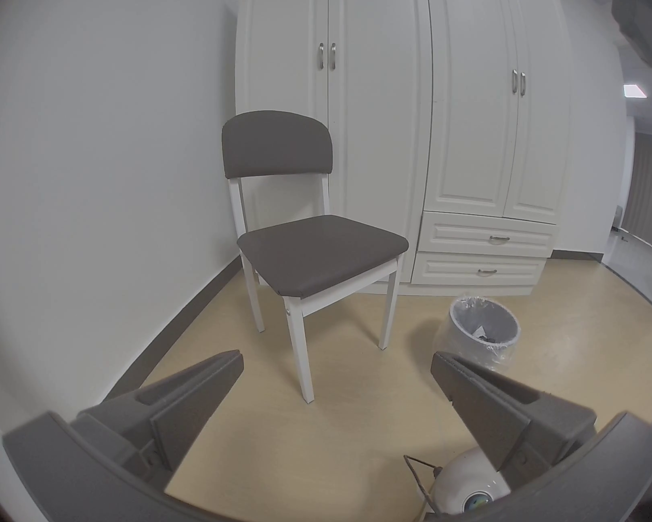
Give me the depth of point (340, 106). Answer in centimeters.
Maybe 67.1 cm.
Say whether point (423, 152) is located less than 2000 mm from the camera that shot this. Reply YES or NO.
YES.
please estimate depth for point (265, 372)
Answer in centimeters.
Roughly 65.7 cm.
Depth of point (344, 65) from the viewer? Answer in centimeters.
Roughly 59.0 cm from the viewpoint.
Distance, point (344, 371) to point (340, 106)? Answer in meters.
Best guess: 0.956 m.
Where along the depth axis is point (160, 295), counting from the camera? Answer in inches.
I'd estimate 27.1 in.
